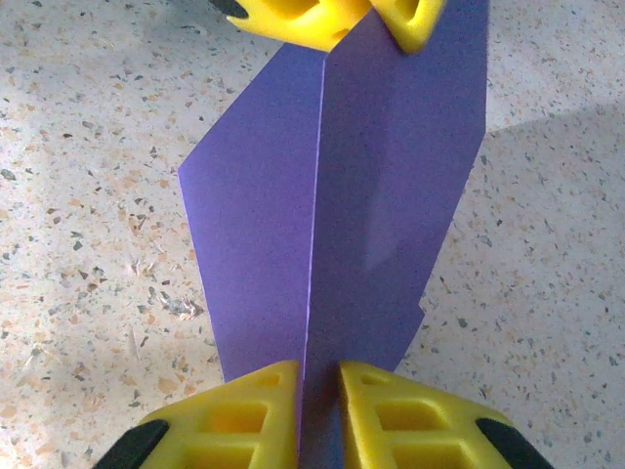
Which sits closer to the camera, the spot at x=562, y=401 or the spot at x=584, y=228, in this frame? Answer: The spot at x=562, y=401.
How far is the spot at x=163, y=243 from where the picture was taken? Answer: 118mm.
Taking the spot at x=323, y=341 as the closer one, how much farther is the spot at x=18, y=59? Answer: 39mm.
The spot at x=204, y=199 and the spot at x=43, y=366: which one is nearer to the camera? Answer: The spot at x=43, y=366.
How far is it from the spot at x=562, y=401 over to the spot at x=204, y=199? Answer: 148mm.
